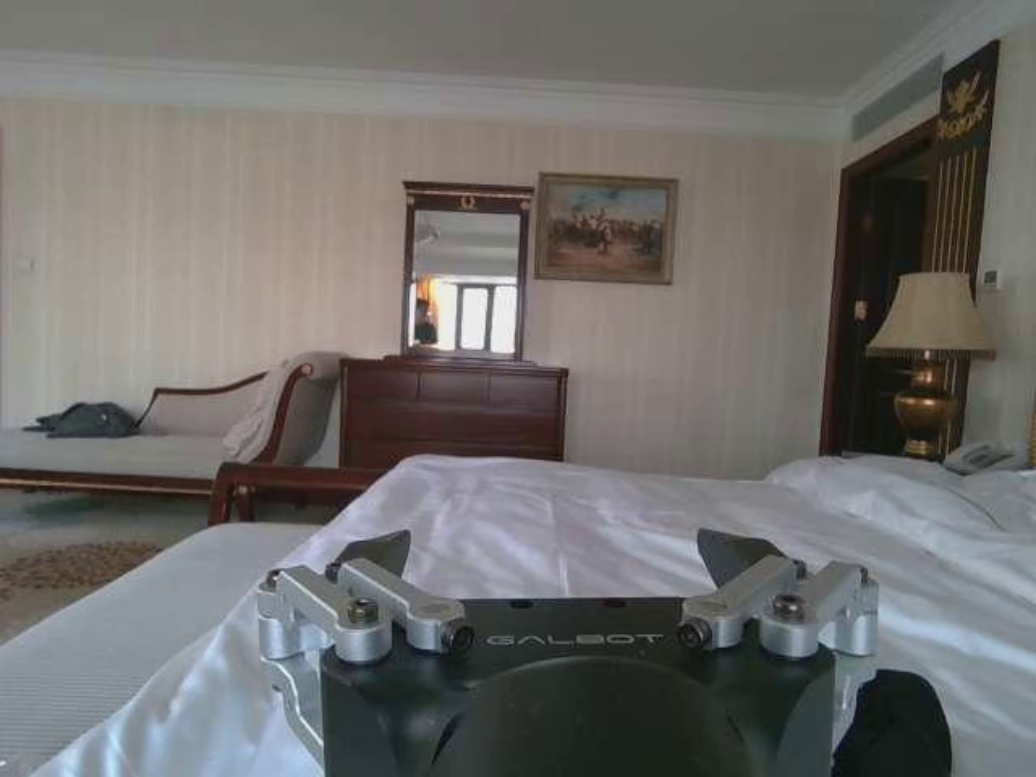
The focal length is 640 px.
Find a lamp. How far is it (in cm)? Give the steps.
Pixel: (933, 324)
Endpoints: (903, 275), (954, 417)
Size in pixels = √((954 − 903)² + (417 − 275)²) = 151 px
True size ≈ 57.6 cm
Distance from the camera = focal length × true size ÷ size in pixels = 640 × 57.6 ÷ 151 = 244.1 cm
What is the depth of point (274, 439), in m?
2.978
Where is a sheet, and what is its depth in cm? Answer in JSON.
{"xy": [502, 526], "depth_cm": 109.3}
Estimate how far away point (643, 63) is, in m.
3.333
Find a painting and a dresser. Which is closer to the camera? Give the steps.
Painting: pixel (606, 227), depth ≈ 367.5 cm
Dresser: pixel (405, 405), depth ≈ 325.0 cm
Compare the depths: 325.0 < 367.5
Closer to the camera: dresser
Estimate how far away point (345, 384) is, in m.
3.246
